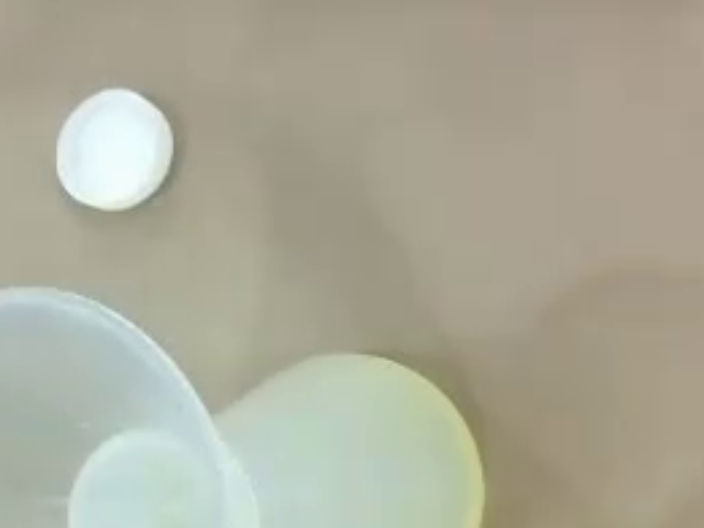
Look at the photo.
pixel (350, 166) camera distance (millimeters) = 398
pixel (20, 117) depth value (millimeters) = 451
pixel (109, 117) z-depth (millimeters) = 427
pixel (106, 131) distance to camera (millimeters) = 426
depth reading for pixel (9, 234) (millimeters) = 442
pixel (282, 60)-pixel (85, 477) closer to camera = pixel (85, 477)
